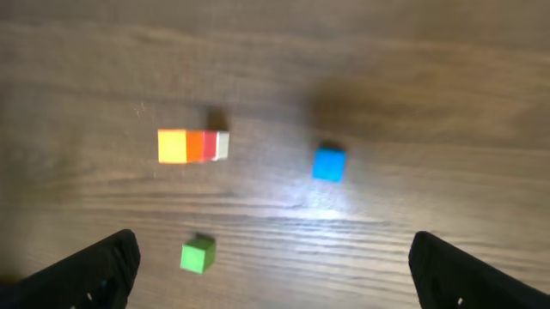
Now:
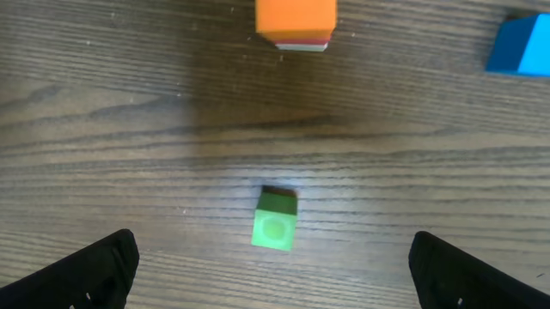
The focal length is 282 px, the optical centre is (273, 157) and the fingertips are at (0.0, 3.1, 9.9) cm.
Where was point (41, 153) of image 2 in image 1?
[81, 202]
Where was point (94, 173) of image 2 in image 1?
[106, 216]
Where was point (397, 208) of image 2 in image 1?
[275, 254]
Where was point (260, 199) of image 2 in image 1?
[191, 240]
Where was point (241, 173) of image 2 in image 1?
[185, 223]
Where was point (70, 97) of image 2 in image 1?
[100, 173]
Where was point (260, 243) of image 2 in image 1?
[186, 267]
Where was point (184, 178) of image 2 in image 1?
[154, 223]
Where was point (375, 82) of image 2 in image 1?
[256, 175]
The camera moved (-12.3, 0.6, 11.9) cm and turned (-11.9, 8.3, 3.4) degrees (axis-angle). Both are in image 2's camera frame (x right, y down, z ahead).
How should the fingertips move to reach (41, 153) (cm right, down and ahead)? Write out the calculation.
Match in image 1: (81, 202)
Lens distortion: small, but the shift is too small to rely on once the turn is undone
Depth ≈ 20.3 cm
Right of the camera ≈ -16.9 cm
Down from the camera ≈ -0.3 cm
Offset = (right, down, depth) - fingertips = (-16.9, -0.3, 20.3) - (0.0, 3.1, 9.9) = (-16.9, -3.4, 10.4) cm
If I closed now, would that point be between the fingertips? no
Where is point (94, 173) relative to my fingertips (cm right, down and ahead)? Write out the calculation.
Match in image 1: (106, 216)
Lens distortion: small
Without the rotation = (106, 216) rotated by (11.9, -8.3, -3.4) degrees = (53, 171)
Shift in x = 53 - 94 = -41 px
Pixels from centre = 53 - 273 = -220 px
Depth = (focal length × move right - pixels from centre × move ahead) / shift = (282 × (-12.3) - (-220) × 11.9) / (-41) = (-3468.6 - (-2618)) / (-41) = -850.6 / (-41) = 20.7 cm
Right of the camera ≈ -13.3 cm
Down from the camera ≈ 1.2 cm
Offset = (right, down, depth) - fingertips = (-13.3, 1.2, 20.7) - (0.0, 3.1, 9.9) = (-13.3, -1.9, 10.8) cm
If I closed now, would that point be between the fingertips? no
